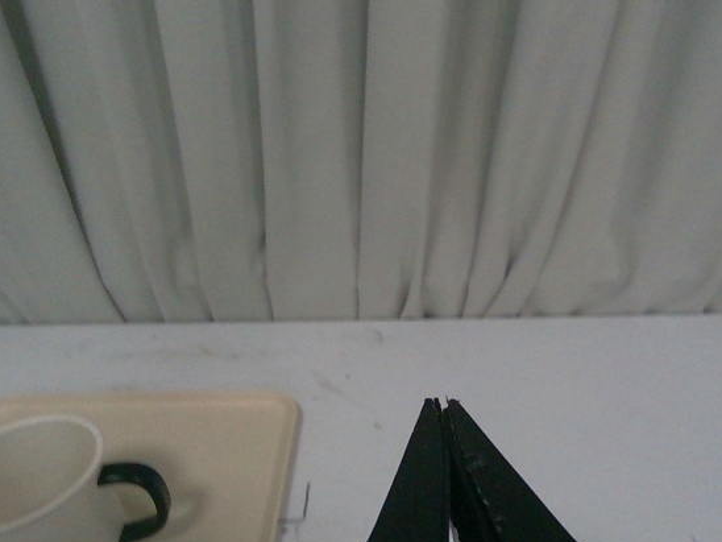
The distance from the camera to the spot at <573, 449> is forty-four centimetres.
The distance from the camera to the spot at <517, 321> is sixty-two centimetres.
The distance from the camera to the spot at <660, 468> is forty-two centimetres.
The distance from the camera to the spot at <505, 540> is six centimetres.
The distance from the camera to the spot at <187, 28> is forty-four centimetres.
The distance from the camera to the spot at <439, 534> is six centimetres.
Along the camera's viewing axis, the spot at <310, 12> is forty-four centimetres out.
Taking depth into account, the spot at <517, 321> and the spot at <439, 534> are fifty-eight centimetres apart.
